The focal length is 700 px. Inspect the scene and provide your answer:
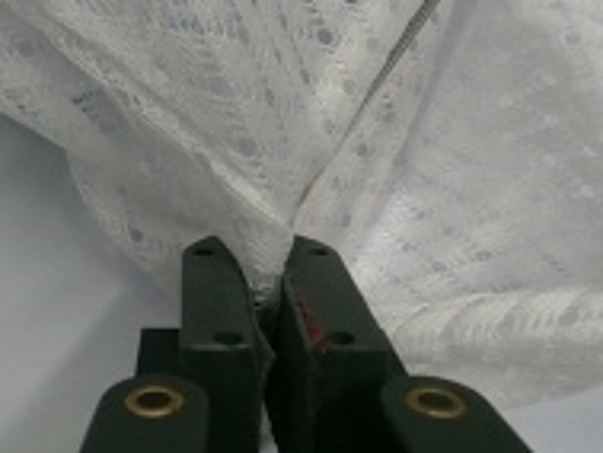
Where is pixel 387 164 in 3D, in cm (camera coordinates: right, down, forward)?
(1.4, -1.0, 12.3)

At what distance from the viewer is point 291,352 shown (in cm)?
8.2

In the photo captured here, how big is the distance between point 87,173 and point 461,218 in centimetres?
6.4

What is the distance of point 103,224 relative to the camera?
0.371ft

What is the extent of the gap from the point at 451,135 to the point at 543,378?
4.7 cm

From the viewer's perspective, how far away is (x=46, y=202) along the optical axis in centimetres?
11.7

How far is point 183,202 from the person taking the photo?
9.8cm

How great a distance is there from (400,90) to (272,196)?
0.143 feet

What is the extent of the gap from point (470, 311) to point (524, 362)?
1.1 centimetres

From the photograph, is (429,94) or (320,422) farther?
(429,94)

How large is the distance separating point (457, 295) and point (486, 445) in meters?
0.052

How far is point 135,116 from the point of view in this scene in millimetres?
92

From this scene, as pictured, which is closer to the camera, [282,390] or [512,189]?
[282,390]

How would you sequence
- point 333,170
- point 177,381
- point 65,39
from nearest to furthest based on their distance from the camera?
point 177,381, point 65,39, point 333,170

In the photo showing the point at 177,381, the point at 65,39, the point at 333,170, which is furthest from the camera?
the point at 333,170

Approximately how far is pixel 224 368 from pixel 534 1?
0.369ft

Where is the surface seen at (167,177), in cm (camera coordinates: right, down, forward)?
(-1.9, -0.7, 9.6)

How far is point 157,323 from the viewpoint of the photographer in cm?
10.8

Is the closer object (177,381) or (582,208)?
(177,381)

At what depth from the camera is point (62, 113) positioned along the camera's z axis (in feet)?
0.315

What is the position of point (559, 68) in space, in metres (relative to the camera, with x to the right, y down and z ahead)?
(0.048, -0.030, 0.142)

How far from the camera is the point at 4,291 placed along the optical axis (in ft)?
0.357

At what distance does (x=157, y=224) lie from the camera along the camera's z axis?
102 millimetres
